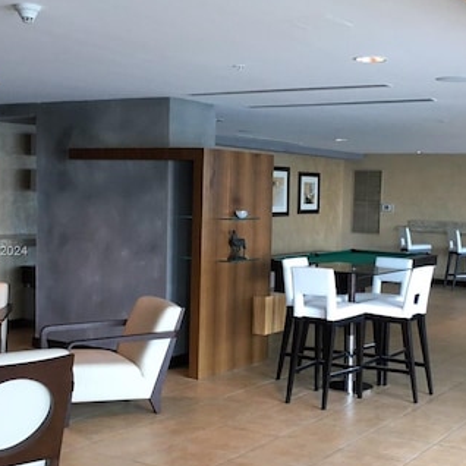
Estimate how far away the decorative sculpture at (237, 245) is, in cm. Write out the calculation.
Edge pixels: (235, 229), (235, 261)
Actual size ≈ 27.7 cm
Apparent size = 261 - 229 = 32 px
Focal length ≈ 770 px
Distance from the camera = focal length × actual size / apparent size = 770 × 27.7 / 32 = 666.5 cm
